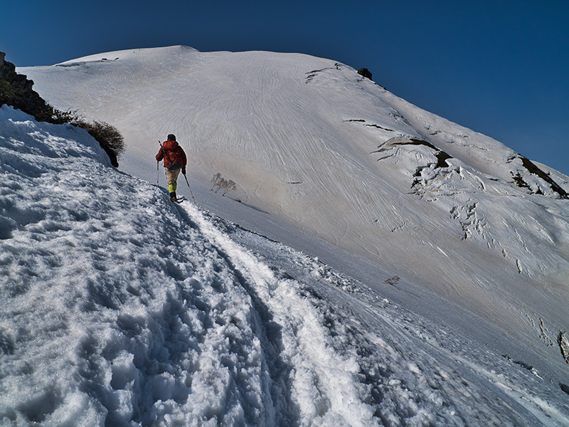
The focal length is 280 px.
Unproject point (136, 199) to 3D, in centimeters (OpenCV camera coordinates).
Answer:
(-290, -27, 538)

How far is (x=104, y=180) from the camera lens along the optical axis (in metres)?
5.36

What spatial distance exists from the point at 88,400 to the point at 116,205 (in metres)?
3.56

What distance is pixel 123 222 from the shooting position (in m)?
4.09

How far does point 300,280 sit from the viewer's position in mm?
5111

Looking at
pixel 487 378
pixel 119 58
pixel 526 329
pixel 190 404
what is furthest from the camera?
pixel 119 58

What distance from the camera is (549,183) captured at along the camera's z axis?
21.2m

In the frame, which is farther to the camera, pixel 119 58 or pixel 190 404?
pixel 119 58

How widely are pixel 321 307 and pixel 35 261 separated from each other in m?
3.31

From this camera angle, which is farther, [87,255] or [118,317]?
[87,255]

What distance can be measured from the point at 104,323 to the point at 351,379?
235 cm

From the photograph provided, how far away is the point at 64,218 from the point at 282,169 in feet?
50.0

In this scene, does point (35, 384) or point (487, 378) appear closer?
point (35, 384)

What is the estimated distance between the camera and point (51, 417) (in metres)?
1.56

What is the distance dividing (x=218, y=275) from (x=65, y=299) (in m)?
2.02

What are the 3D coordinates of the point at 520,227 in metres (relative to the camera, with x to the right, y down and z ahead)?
(13.32, 0.79, 16.41)

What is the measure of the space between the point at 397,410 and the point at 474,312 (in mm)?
10391

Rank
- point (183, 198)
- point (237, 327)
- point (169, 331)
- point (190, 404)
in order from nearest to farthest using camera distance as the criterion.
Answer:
point (190, 404) < point (169, 331) < point (237, 327) < point (183, 198)

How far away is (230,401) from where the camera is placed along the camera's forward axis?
227 centimetres

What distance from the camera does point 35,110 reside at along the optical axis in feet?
27.3

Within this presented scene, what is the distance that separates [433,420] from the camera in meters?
2.76

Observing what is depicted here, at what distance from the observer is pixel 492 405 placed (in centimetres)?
331

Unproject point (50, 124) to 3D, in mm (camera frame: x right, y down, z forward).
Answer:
(-5752, -2168, 6694)
